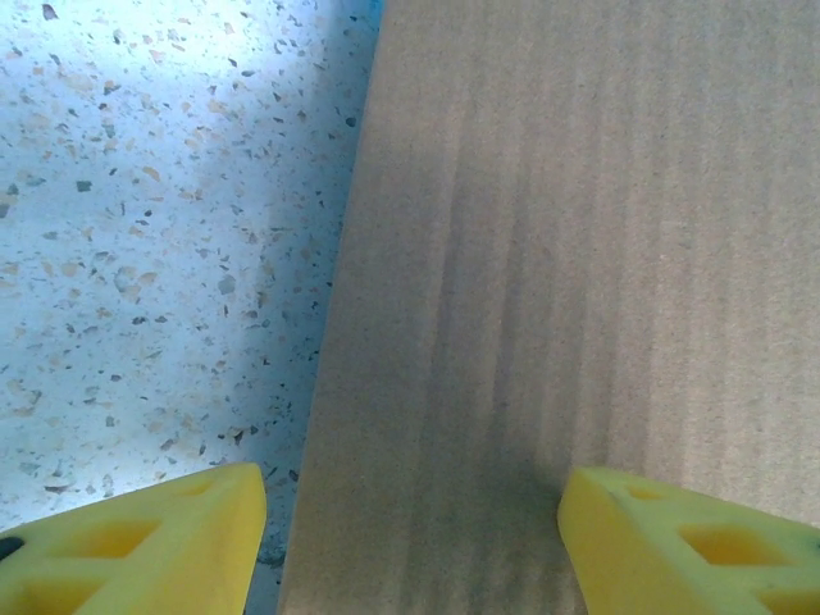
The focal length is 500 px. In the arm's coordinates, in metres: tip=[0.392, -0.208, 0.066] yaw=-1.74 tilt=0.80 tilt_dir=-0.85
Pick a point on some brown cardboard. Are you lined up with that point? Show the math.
Brown cardboard: at (579, 274)
Where the gripper would land if it went straight down: (416, 490)
Gap right in the picture: about 0.032 m
Gap up in the picture: about 0.042 m
Picture right, in the arm's axes = (cos(yaw), sin(yaw)) = (cos(-1.74), sin(-1.74)) = (-0.168, -0.986)
Picture up, in the arm's axes = (-sin(yaw), cos(yaw)) = (0.986, -0.168)
Move = gap right * picture right + gap up * picture up = 0.032 * (-0.168, -0.986) + 0.042 * (0.986, -0.168) = (0.036, -0.039) m
New position = tip + move = (0.392, -0.208) + (0.036, -0.039) = (0.428, -0.247) m
Distance to move = sqrt(0.036^2 + (-0.039)^2) = 0.053 m
Lined up (within 0.02 m)? 0.053 >= 0.02, so no
